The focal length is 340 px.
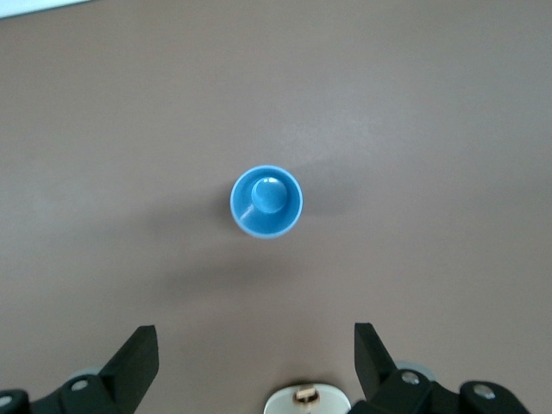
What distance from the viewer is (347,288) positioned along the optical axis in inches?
19.85

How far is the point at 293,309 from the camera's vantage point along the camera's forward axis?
0.508 meters

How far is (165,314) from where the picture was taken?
51.1 cm

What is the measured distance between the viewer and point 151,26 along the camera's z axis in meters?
0.465

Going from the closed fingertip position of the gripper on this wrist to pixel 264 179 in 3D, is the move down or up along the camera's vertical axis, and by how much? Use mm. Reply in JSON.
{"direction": "up", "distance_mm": 98}

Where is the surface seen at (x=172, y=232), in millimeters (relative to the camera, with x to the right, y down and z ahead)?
(-158, 36, 498)

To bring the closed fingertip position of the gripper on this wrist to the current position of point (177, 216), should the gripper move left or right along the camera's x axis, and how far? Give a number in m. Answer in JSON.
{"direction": "left", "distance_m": 0.139}

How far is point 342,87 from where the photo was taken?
1.549 feet

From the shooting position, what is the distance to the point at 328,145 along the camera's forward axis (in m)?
0.482

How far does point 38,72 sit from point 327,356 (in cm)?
59.8

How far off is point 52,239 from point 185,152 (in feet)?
0.798

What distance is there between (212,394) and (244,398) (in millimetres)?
51

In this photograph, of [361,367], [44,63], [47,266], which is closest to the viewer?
[361,367]

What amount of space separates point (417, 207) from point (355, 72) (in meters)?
0.213

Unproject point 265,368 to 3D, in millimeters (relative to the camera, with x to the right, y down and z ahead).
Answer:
(-20, 251, 519)

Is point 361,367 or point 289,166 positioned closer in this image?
point 361,367

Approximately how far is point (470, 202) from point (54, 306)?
649 millimetres

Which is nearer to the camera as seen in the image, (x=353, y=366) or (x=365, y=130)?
(x=365, y=130)

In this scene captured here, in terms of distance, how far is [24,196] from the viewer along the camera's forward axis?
0.493 m

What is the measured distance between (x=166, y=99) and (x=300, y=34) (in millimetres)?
211

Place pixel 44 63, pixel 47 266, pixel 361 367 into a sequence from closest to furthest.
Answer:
pixel 361 367, pixel 44 63, pixel 47 266

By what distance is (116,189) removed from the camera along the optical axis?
491 millimetres

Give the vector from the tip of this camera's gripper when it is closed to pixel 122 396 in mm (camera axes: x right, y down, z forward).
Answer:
(-44, 7, -47)

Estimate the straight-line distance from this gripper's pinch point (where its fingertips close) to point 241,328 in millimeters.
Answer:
373

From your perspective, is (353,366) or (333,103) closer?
(333,103)

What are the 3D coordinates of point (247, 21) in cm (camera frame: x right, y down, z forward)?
(-4.2, -26.0, 46.3)

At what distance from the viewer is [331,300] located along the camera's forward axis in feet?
1.661
